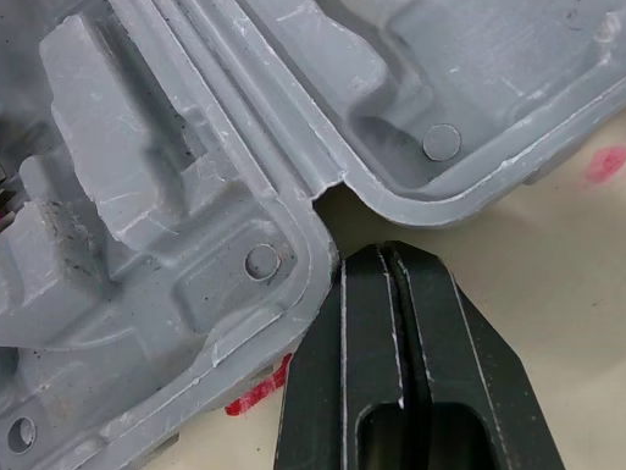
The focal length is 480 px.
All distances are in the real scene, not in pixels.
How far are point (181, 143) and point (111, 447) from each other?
0.211 feet

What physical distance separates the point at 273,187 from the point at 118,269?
48mm

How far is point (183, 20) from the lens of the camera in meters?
0.108

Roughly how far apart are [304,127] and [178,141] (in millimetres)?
35

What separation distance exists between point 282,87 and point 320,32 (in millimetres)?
14

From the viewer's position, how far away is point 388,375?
0.197ft

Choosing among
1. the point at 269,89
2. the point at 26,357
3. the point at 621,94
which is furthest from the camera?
the point at 26,357

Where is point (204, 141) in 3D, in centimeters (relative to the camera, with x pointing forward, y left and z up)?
(10.8, 2.4, 2.1)

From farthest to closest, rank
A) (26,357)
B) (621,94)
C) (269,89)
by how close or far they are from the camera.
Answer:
(26,357) > (269,89) > (621,94)

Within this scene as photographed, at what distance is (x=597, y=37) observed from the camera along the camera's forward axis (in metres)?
0.082

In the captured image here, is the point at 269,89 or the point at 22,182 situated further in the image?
the point at 22,182

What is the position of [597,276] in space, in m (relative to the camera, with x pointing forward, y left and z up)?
(0.085, -0.053, -0.008)

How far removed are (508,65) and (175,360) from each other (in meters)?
0.095

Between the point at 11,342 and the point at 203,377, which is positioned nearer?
the point at 203,377

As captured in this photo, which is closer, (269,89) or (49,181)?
(269,89)

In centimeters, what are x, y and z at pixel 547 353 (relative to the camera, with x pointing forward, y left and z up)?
(8.6, -4.3, -2.2)

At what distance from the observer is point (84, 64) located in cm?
11.6

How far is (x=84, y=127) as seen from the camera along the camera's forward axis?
11.3cm

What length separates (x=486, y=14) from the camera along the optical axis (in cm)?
10.0

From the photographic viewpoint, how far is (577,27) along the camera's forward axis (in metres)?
0.091

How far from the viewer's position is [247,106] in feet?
0.319

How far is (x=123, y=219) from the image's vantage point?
0.104 meters
